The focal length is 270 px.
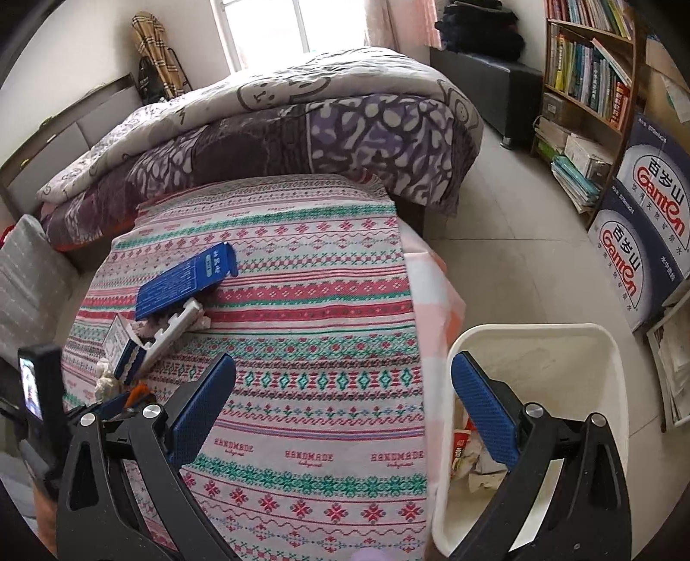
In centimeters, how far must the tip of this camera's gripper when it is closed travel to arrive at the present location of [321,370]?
10.8

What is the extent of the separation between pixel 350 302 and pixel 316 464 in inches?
6.17

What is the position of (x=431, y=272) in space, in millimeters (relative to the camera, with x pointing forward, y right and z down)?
(277, 92, -10)

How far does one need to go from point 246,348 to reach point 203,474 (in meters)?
0.14

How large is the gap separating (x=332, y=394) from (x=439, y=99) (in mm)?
536

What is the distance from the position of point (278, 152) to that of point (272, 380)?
1.322 feet

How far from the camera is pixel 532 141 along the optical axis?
0.83 meters

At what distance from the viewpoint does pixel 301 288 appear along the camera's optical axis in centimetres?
28.3

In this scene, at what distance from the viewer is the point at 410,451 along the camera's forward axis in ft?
0.56

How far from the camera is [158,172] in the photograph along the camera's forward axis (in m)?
0.48

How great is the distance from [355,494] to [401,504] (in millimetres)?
37

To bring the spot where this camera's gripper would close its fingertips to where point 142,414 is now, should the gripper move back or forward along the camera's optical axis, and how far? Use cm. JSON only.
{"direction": "back", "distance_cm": 7.1}

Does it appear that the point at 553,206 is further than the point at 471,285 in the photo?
Yes

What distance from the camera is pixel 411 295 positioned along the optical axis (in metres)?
0.26

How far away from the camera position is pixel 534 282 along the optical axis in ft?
1.75

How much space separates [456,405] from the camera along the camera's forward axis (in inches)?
7.51

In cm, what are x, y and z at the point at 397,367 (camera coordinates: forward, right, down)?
(21.7, 4.5, 7.4)

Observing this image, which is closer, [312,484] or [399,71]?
[312,484]

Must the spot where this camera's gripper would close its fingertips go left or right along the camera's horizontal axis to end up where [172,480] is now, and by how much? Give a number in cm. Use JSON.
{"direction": "left", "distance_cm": 4.2}

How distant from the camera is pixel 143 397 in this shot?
0.21 m

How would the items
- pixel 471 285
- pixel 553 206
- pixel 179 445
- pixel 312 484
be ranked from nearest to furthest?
1. pixel 179 445
2. pixel 312 484
3. pixel 471 285
4. pixel 553 206

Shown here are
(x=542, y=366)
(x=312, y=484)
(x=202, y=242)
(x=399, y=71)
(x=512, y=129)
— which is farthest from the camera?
(x=512, y=129)

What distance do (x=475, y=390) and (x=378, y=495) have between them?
0.14 metres

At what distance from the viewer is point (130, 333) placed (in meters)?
0.25

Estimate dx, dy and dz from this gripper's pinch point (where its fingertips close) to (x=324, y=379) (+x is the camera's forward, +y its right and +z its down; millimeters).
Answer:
(92, -19, 48)

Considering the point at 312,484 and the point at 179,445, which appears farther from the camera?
the point at 312,484

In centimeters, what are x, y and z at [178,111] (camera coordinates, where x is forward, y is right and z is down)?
(48.5, -43.4, -44.4)
